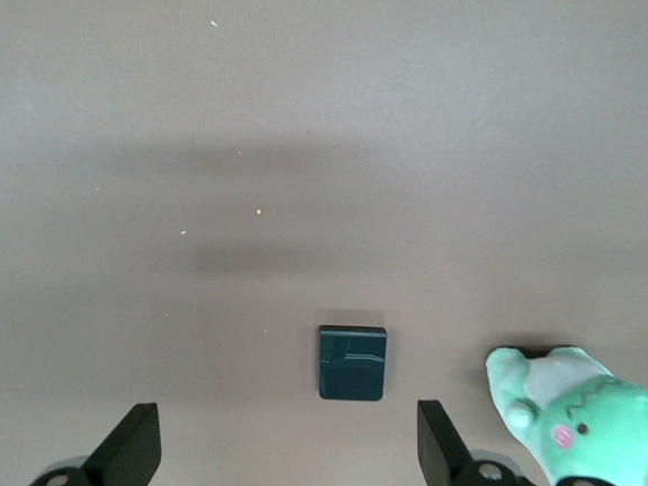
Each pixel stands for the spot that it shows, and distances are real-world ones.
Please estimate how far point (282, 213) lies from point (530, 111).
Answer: Looks like 255 mm.
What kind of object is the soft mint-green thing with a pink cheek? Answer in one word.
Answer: Plush
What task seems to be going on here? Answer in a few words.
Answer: Possibly approaching an object to pick up
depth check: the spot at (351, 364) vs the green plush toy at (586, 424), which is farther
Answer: My answer is the spot at (351, 364).
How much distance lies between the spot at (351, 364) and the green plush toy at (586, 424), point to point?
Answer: It comes to 222 mm.
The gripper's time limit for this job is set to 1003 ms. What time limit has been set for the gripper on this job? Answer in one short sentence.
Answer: The gripper's time limit is 1003 ms.
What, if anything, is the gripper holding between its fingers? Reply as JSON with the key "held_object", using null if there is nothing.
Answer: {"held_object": null}
